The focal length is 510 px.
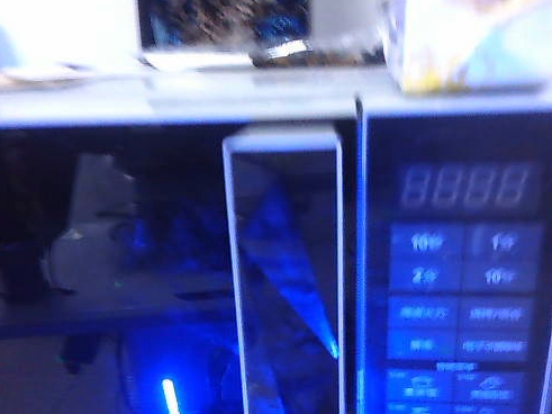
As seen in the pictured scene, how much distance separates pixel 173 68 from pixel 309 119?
0.277m

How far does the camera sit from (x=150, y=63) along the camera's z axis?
1.486ft

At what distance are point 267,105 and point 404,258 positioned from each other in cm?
8.1

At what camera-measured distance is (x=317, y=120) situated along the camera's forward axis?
0.616ft

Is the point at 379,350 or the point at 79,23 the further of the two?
the point at 79,23

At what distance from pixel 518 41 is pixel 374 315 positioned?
11.3 centimetres

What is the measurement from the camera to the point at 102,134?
0.207 meters

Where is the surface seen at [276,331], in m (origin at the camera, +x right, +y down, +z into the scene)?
(0.000, 0.044, 0.181)

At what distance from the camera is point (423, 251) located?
0.196 metres

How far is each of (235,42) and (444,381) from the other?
53.4cm

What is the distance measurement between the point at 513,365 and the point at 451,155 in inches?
3.60

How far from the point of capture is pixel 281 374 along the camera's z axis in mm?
186

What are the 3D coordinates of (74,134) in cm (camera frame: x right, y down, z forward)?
(-8.0, -2.9, 20.7)

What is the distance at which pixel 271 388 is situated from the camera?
0.188 meters

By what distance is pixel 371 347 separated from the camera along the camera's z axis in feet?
0.691

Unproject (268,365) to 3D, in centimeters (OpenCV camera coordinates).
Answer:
(-0.3, 5.8, 18.5)

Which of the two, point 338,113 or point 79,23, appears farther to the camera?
point 79,23

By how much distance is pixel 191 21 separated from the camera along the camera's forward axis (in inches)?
25.74

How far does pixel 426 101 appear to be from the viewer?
0.187 meters

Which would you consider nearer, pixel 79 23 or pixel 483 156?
pixel 483 156

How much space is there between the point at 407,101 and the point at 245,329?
0.101m
